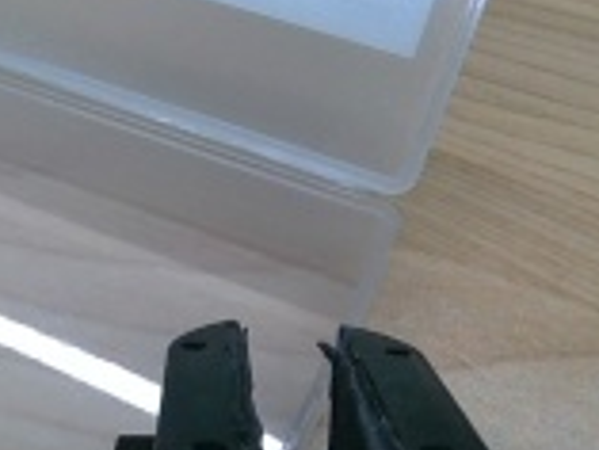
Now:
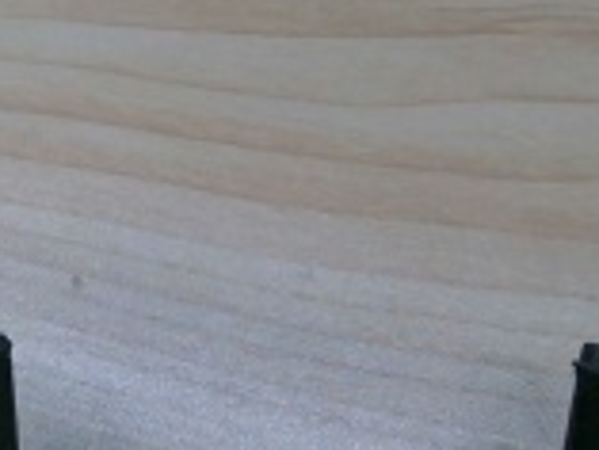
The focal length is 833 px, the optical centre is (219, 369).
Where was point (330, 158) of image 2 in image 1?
out of view
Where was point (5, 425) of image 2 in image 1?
on the gripper
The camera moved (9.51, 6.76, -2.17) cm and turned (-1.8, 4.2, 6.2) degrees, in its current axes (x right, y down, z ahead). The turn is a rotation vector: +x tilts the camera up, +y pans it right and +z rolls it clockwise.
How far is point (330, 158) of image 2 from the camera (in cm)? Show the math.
Same point in image 1: out of view, so can't triangulate
Estimated depth ~ 13.2 cm
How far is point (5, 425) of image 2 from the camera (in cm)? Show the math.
Same point in image 1: it moves with the camera, so can't triangulate
Estimated depth ~ 8.7 cm
